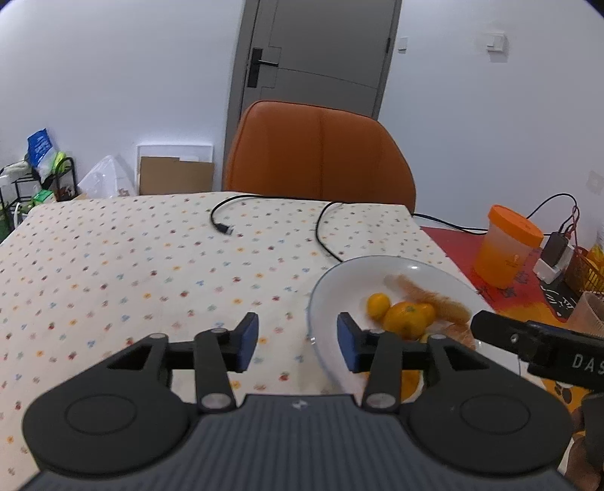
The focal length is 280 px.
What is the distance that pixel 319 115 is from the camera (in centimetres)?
58.3

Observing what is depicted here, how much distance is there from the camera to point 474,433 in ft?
0.14

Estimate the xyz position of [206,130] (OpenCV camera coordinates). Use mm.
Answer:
(-513, -672, 1383)

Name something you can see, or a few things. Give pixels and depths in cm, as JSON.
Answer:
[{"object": "dotted cream tablecloth", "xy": [132, 257], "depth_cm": 27.3}]

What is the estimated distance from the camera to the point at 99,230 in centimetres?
30.2

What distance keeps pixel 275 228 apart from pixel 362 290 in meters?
0.16

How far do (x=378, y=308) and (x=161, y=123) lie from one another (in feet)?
5.06

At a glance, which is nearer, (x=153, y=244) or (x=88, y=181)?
(x=153, y=244)

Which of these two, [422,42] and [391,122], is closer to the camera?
[422,42]

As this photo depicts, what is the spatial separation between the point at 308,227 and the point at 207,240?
14.1 cm

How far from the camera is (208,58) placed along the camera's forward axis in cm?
116.2

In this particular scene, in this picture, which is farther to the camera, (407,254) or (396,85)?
(396,85)

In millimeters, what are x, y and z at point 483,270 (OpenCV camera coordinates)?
(283, 27, 366)

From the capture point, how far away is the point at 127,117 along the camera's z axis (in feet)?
3.99

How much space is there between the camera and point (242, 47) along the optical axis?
1154 mm

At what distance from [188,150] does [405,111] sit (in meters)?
1.18

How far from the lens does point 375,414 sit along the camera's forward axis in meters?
0.06

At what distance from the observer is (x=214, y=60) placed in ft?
3.86
